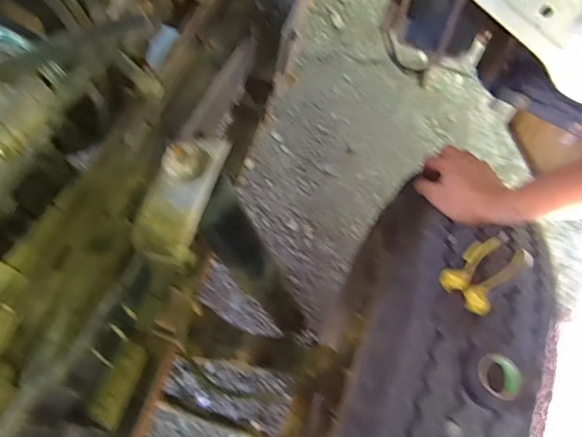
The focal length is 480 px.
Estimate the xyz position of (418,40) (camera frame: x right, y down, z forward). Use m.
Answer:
(0.180, -0.254, 0.699)

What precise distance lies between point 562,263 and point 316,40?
1.021m

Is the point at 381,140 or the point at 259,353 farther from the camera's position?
the point at 381,140

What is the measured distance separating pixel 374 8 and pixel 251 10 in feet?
3.314

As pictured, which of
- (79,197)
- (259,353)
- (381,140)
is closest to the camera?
(79,197)

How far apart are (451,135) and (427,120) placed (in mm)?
87

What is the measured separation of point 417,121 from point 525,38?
36.32 inches

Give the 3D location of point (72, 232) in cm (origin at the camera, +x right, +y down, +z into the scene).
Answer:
(-25.4, 1.7, 54.6)

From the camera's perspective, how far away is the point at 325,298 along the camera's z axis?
131.3cm

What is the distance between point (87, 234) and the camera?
0.557 meters

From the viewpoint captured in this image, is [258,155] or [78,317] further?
[258,155]

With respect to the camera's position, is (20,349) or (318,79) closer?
(20,349)

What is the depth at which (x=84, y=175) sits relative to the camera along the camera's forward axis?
56.3 centimetres

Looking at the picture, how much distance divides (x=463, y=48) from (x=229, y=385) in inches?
35.53

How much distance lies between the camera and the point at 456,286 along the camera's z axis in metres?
0.529

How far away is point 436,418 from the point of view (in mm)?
495

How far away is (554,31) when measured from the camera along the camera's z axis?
2.073ft

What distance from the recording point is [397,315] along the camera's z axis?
0.549 m

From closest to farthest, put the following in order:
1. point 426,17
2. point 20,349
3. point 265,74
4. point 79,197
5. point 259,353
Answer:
point 20,349 → point 79,197 → point 426,17 → point 259,353 → point 265,74

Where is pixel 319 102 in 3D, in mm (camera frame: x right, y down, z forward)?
(89, -373, 1559)

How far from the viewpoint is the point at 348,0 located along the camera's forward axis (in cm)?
171.4

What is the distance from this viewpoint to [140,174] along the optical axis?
24.31 inches

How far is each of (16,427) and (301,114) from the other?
1.247m
